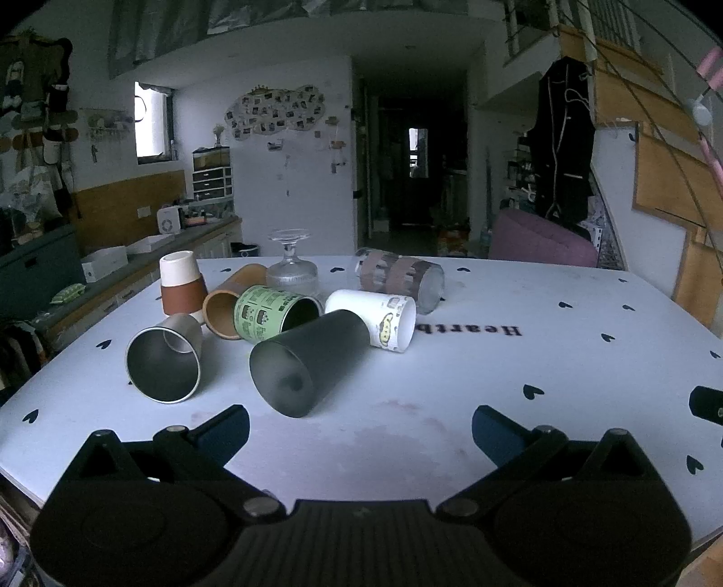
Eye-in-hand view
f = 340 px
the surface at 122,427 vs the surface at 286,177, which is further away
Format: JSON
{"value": "surface at 286,177"}

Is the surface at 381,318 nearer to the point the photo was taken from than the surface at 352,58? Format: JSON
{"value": true}

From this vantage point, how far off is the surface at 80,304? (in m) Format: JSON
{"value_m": 1.16}

